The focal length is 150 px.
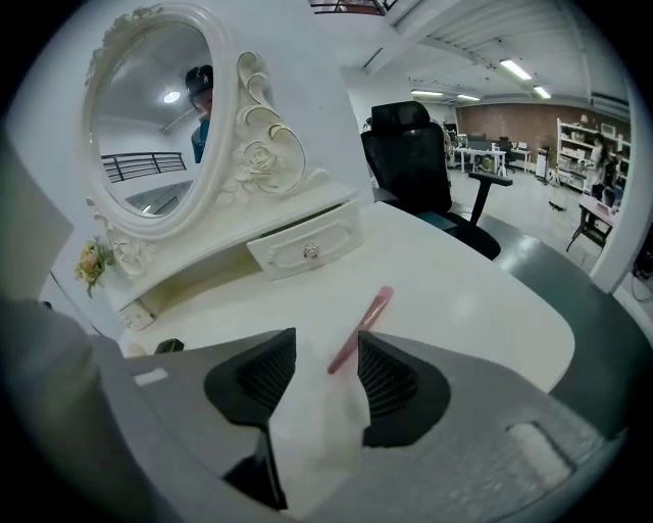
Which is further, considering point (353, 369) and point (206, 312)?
point (206, 312)

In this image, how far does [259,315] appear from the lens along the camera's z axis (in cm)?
19.7

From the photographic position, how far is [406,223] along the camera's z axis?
266 millimetres

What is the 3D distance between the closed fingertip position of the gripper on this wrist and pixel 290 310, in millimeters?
92

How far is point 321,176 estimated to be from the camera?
304 mm

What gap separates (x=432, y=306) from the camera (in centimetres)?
13.3

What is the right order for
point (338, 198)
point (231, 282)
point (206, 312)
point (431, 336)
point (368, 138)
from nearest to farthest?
1. point (431, 336)
2. point (338, 198)
3. point (206, 312)
4. point (231, 282)
5. point (368, 138)

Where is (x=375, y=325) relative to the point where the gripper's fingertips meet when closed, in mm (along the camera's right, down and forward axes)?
(56, 13, 33)

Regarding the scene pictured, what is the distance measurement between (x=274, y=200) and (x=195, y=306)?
0.934ft

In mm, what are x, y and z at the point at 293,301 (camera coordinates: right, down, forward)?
(-43, 59, 199)

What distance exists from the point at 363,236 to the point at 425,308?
0.17 metres

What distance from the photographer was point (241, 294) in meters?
0.25

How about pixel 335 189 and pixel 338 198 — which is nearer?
pixel 338 198

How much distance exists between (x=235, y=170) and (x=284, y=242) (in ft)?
0.67

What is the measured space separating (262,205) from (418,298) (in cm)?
32.4

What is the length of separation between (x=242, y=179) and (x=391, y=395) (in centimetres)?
37.5

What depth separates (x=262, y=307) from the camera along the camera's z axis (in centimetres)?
20.6

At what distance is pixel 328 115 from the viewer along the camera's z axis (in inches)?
10.20

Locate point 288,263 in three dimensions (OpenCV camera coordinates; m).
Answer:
(-0.056, 0.008, 0.226)

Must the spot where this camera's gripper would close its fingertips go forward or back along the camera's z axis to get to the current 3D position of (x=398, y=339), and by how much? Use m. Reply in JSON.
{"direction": "back", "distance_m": 0.022}

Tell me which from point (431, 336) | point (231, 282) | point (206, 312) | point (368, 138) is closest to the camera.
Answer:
point (431, 336)

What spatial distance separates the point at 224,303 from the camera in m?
0.24

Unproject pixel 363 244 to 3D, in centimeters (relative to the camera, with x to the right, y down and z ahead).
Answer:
(6.4, -2.2, 25.3)

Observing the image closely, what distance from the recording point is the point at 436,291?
0.14 meters

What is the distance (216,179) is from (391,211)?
376 mm

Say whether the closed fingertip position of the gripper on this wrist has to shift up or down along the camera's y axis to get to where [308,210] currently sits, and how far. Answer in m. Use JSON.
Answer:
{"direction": "up", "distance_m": 0.117}

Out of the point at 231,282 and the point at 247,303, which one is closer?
the point at 247,303
